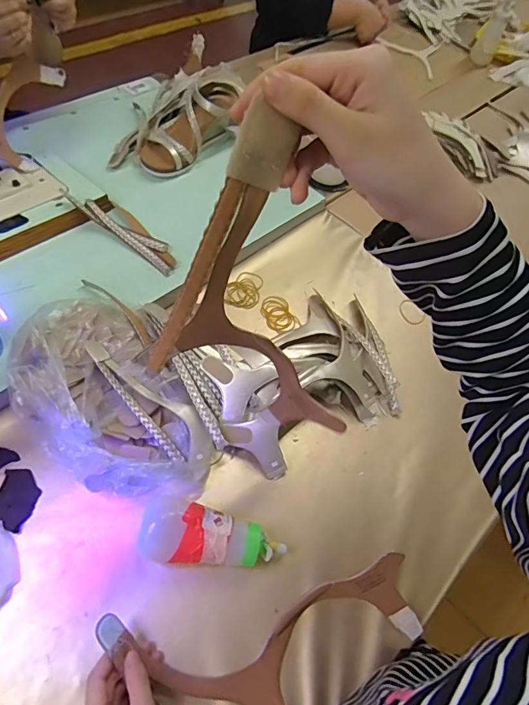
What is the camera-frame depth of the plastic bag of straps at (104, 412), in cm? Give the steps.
Edges: (40, 309), (198, 495)
True span across the view: about 29.1 cm
Span in the image = sqrt((198 - 40)^2 + (495 - 309)^2) = 244 px
Focal length: about 440 px
Distance from the camera = focal length * true span / span in the image = 440 * 29.1 / 244 = 52.5 cm
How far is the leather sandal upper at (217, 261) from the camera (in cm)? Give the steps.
Edges: (282, 114), (282, 426)
True span across the view: about 25.2 cm
Span in the image = 426 - 114 = 312 px
Distance from the camera = focal length * true span / span in the image = 440 * 25.2 / 312 = 35.5 cm
